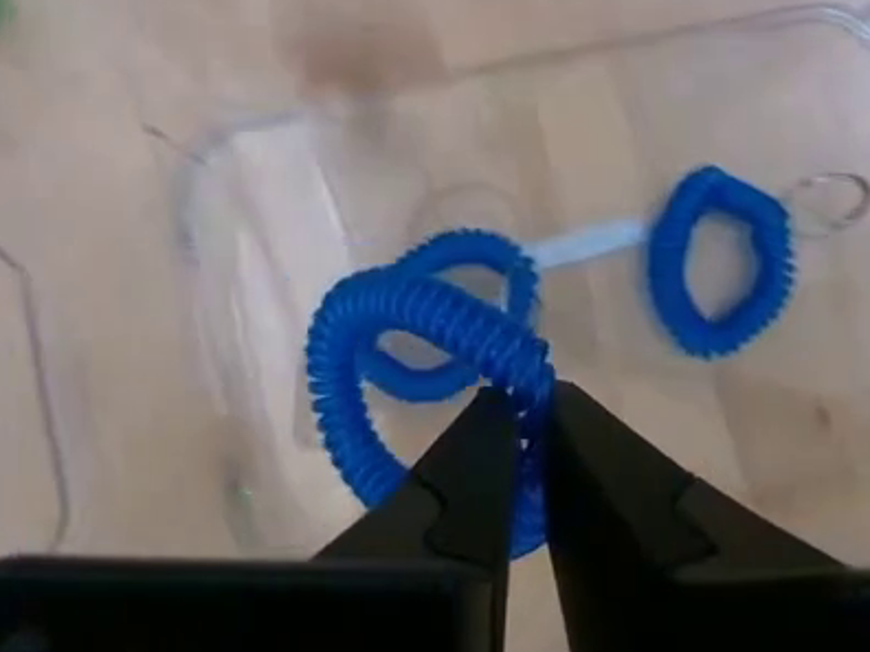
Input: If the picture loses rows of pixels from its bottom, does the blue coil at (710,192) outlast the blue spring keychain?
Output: yes
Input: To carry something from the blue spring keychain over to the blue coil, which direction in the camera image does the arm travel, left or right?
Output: right
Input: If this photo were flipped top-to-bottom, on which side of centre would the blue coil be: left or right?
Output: right
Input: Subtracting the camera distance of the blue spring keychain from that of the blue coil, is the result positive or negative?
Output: positive
